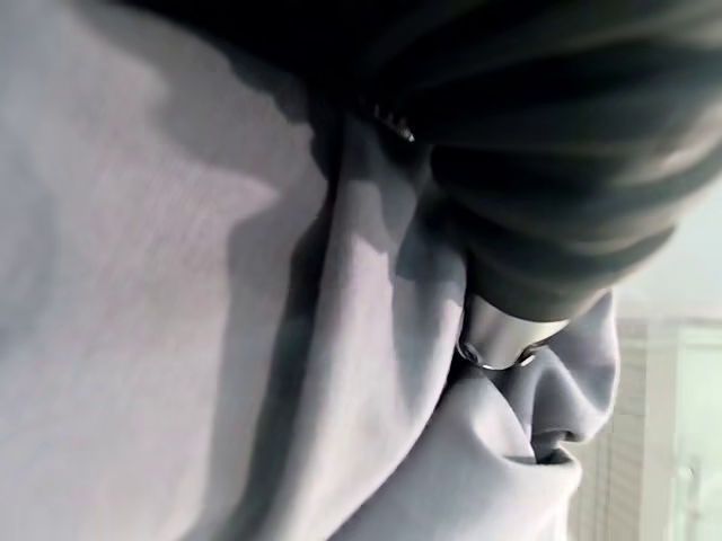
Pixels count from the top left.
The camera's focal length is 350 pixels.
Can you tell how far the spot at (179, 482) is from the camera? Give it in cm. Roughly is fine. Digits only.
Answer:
7
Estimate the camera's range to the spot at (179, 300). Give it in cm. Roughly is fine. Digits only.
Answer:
6
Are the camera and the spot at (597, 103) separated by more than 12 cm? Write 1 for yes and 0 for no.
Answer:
0
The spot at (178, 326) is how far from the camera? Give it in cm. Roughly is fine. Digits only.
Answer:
6
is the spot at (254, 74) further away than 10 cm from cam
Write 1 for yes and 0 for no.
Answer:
0
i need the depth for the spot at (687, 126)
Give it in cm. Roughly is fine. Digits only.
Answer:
5
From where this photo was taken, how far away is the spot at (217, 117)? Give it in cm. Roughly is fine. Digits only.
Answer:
7
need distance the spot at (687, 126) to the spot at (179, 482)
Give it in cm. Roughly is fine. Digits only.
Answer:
10
